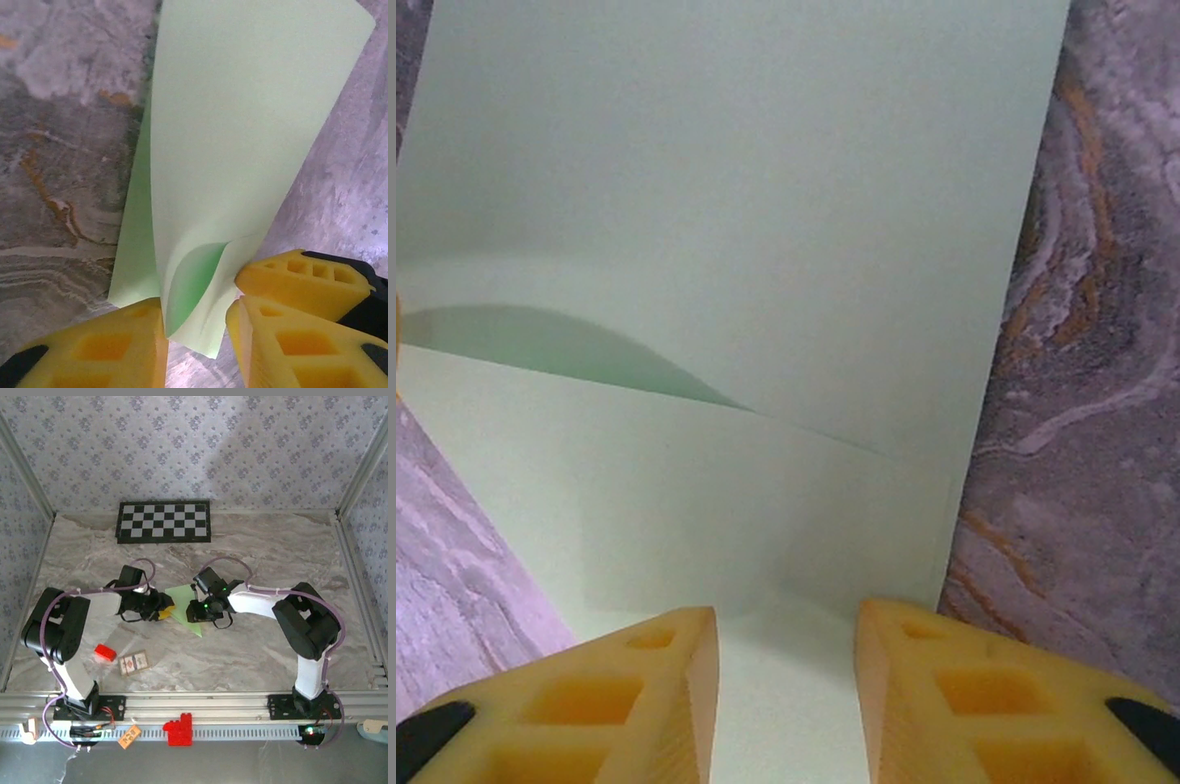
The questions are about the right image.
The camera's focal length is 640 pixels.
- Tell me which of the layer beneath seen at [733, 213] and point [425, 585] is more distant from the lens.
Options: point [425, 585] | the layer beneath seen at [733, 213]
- point [425, 585]
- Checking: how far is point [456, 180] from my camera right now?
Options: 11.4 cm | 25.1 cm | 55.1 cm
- 11.4 cm
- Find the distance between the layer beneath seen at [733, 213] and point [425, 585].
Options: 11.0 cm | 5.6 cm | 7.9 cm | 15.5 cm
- 11.0 cm
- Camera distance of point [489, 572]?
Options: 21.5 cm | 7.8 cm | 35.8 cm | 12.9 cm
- 12.9 cm
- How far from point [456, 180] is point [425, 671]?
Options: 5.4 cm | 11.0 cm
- 11.0 cm
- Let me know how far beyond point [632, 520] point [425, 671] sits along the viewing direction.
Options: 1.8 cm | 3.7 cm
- 3.7 cm
